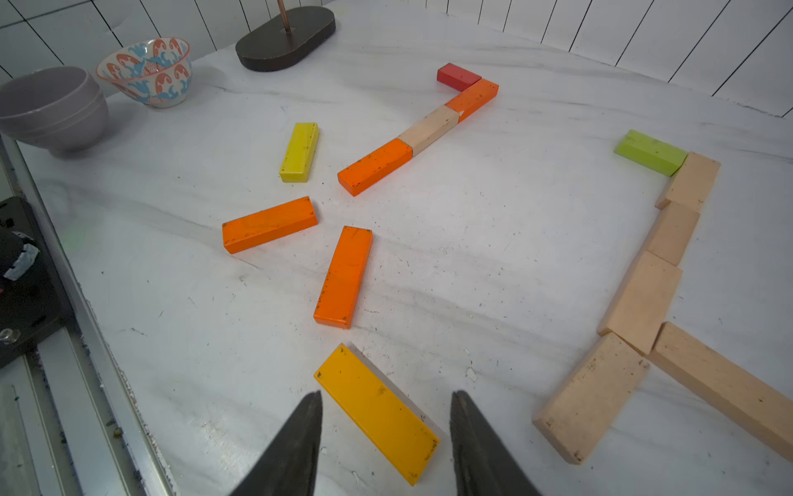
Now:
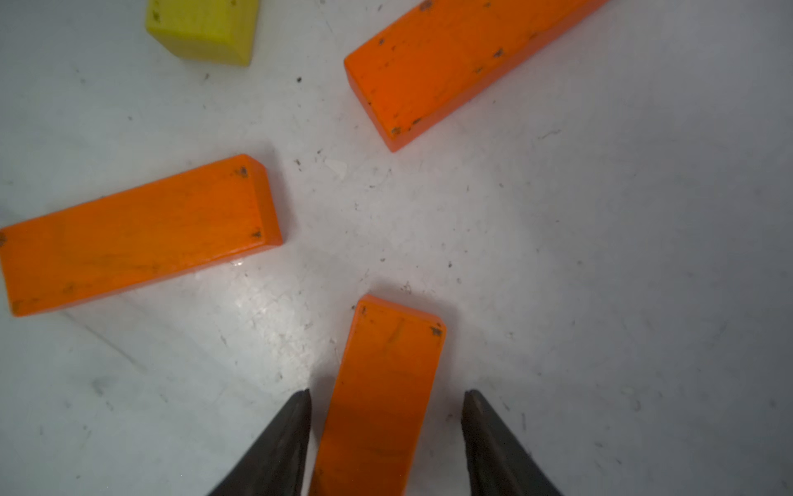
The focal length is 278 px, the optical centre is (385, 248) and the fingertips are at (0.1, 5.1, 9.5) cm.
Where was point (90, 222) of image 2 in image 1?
[256, 217]
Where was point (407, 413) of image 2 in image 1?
[360, 253]
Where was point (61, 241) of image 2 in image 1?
[245, 223]
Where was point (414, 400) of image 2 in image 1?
[362, 249]
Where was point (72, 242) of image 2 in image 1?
[249, 223]
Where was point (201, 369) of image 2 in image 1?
[285, 265]
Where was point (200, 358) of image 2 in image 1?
[285, 262]
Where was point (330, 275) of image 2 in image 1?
[334, 230]
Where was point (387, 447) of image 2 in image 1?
[353, 263]
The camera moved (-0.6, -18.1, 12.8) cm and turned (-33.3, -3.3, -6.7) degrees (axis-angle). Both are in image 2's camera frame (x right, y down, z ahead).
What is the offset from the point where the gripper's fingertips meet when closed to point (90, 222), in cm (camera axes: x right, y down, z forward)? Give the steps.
Match in image 1: (256, 217)
Lens distortion: small
Without the rotation = (256, 217) rotated by (33.3, 3.3, 6.7) degrees = (256, 1)
Disparity in y = 1 - 222 = -221 px
Pixels from centre = 1 - 248 = -247 px
Depth = (focal length * move down - pixels from centre * move ahead) / disparity = (278 * (-18.1) - (-247) * 12.8) / (-221) = (-5031.8 - (-3161.6)) / (-221) = -1870.2 / (-221) = 8.5 cm
Right of the camera = (x - centre x) * depth / focal length = (90 - 385) * 8.5 / 278 = -9.0 cm
Down from the camera = (y - centre y) * depth / focal length = (222 - 248) * 8.5 / 278 = -0.8 cm
Offset = (right, down, depth) - fingertips = (-9.0, -0.8, 8.5) - (0.1, 5.1, 9.5) = (-9.1, -5.9, -1.0) cm
Between the fingers? no
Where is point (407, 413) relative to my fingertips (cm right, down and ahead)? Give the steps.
Match in image 1: (360, 253)
Lens distortion: small
Without the rotation = (360, 253) rotated by (33.3, 3.3, 6.7) degrees = (384, 70)
Disparity in y = 70 - 413 = -343 px
Pixels from centre = 70 - 248 = -178 px
Depth = (focal length * move down - pixels from centre * move ahead) / disparity = (278 * (-18.1) - (-178) * 12.8) / (-343) = (-5031.8 - (-2278.4)) / (-343) = -2753.4 / (-343) = 8.0 cm
Right of the camera: about 0.6 cm
Down from the camera: about 4.5 cm
Offset = (right, down, depth) - fingertips = (0.6, 4.5, 8.0) - (0.1, 5.1, 9.5) = (0.5, -0.6, -1.5) cm
Between the fingers? maybe
